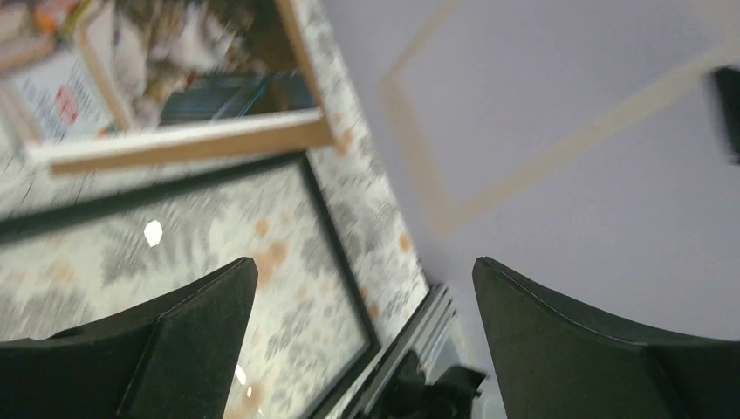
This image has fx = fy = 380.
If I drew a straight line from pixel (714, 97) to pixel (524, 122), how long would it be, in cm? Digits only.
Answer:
33.4
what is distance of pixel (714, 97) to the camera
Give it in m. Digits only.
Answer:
0.341
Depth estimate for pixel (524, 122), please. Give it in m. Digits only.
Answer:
0.667
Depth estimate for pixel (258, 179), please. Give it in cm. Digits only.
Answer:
49.2
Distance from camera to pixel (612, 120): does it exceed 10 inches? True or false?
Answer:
true
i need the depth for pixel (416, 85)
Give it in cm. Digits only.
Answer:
73.2
